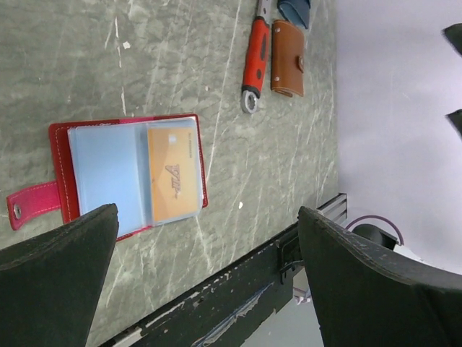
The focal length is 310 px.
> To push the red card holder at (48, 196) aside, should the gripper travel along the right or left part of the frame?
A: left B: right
A: left
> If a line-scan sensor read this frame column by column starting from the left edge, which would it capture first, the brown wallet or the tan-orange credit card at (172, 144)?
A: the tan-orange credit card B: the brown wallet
A: the tan-orange credit card
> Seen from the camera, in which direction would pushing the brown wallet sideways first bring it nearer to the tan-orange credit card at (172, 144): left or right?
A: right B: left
B: left
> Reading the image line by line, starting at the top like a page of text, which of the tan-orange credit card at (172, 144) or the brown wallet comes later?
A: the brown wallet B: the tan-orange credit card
B: the tan-orange credit card
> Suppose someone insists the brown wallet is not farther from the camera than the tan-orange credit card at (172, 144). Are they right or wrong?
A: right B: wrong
B: wrong
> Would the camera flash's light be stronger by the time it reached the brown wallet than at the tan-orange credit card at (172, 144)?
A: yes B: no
B: no
